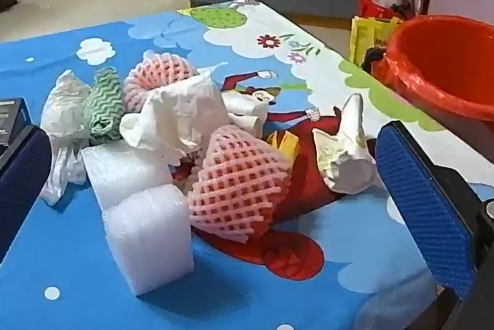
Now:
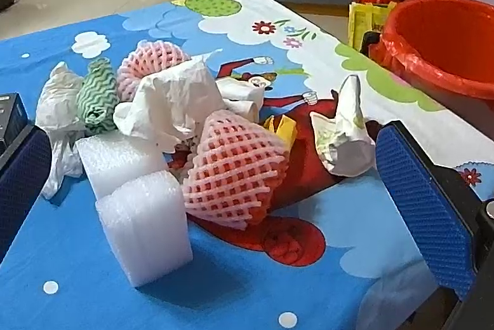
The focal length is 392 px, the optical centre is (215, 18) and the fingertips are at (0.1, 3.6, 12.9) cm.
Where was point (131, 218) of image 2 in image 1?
[137, 230]
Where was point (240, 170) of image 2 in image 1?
[244, 185]
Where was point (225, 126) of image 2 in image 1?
[230, 142]
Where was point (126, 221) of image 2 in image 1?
[132, 232]
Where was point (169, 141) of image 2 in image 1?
[175, 154]
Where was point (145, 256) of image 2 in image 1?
[149, 266]
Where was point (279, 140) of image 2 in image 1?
[282, 156]
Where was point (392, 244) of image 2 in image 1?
[389, 259]
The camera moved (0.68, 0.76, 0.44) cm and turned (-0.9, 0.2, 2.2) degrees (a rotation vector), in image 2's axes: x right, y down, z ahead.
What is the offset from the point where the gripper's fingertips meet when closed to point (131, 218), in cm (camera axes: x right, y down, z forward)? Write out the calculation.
Same point in image 1: (137, 230)
Lens distortion: too large to triangulate
Depth by eye ~ 20.8 cm
Right of the camera ~ -5.0 cm
Down from the camera ~ 11.9 cm
From the fingertips = (right, down, depth) - fingertips = (-5.0, 11.9, 20.8) - (0.1, 3.6, 12.9) = (-5.1, 8.3, 7.9) cm
Between the fingers? no
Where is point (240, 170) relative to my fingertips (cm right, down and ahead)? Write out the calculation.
Same point in image 1: (244, 185)
Lens distortion: too large to triangulate
Depth by eye ~ 26.4 cm
Right of the camera ~ 1.8 cm
Down from the camera ~ 10.8 cm
From the fingertips = (right, down, depth) - fingertips = (1.8, 10.8, 26.4) - (0.1, 3.6, 12.9) = (1.7, 7.2, 13.5) cm
Between the fingers? no
